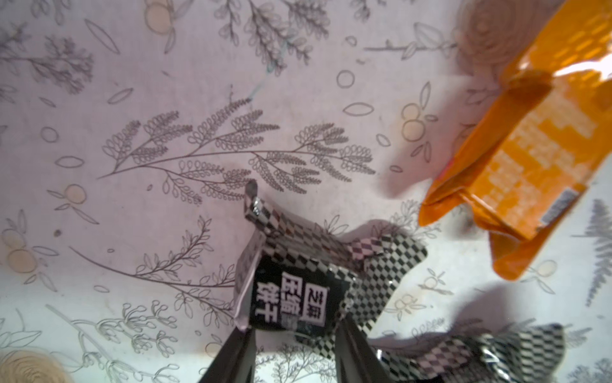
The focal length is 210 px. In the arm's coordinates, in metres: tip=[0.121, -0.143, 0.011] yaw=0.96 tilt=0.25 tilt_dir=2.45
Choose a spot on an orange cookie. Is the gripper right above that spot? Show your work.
Orange cookie: at (529, 149)
Going straight down, the gripper lands at: (298, 315)
Offset right in the image: about 0.069 m
Offset up in the image: about 0.069 m
Image right, in the arm's axes = (cos(yaw), sin(yaw)) = (cos(0.96), sin(0.96)) = (0.574, 0.819)
Image up, in the arm's axes = (-sin(yaw), cos(yaw)) = (-0.819, 0.574)
Move = offset right * image right + offset up * image up = 0.069 * (0.574, 0.819) + 0.069 * (-0.819, 0.574) = (-0.017, 0.096) m
New position = tip + move = (0.121, -0.143) + (-0.017, 0.096) = (0.104, -0.047) m
Length of the move = sqrt((-0.017)^2 + 0.096^2) = 0.097 m
Lined up (within 0.02 m)? 0.097 >= 0.02, so no
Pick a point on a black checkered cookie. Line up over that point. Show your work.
Black checkered cookie: at (291, 298)
Going straight down, the gripper lands at: (298, 315)
Offset right in the image: about -0.003 m
Offset up in the image: about 0.024 m
Image right, in the arm's axes = (cos(yaw), sin(yaw)) = (cos(0.96), sin(0.96)) = (0.574, 0.819)
Image up, in the arm's axes = (-sin(yaw), cos(yaw)) = (-0.819, 0.574)
Move = offset right * image right + offset up * image up = -0.003 * (0.574, 0.819) + 0.024 * (-0.819, 0.574) = (-0.021, 0.011) m
New position = tip + move = (0.121, -0.143) + (-0.021, 0.011) = (0.100, -0.132) m
Length of the move = sqrt((-0.021)^2 + 0.011^2) = 0.024 m
Already lined up (within 0.02 m)? 0.024 >= 0.02, so no
